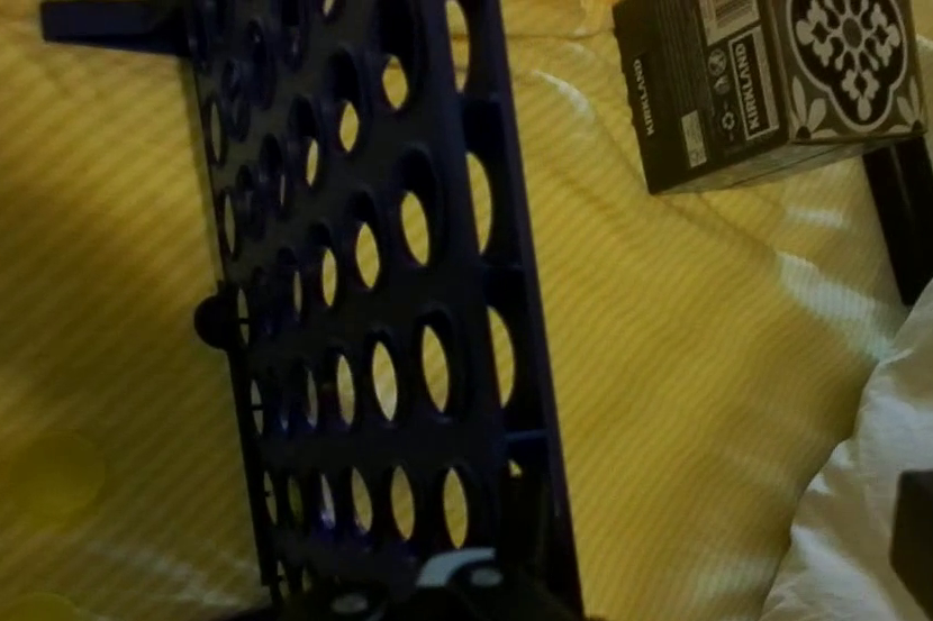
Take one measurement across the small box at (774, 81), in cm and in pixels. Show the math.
Actual span: about 17.4 cm
Opposite edges: (629, 97), (918, 67)
Span in pixels = sqrt((918 - 629)^2 + (97 - 67)^2) = 291 px
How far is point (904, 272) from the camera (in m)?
0.651
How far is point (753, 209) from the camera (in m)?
0.560
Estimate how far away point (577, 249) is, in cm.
47.4
